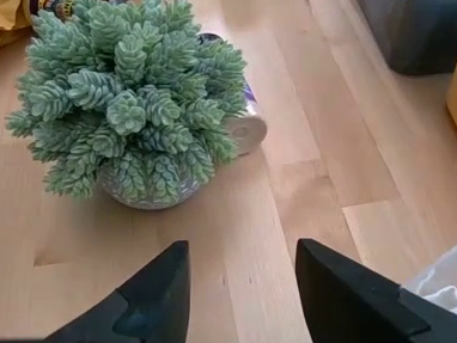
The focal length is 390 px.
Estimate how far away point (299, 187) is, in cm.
30.8
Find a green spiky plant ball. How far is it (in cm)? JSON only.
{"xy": [129, 86], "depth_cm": 22.1}
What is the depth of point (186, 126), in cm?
23.1
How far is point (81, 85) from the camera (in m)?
0.198
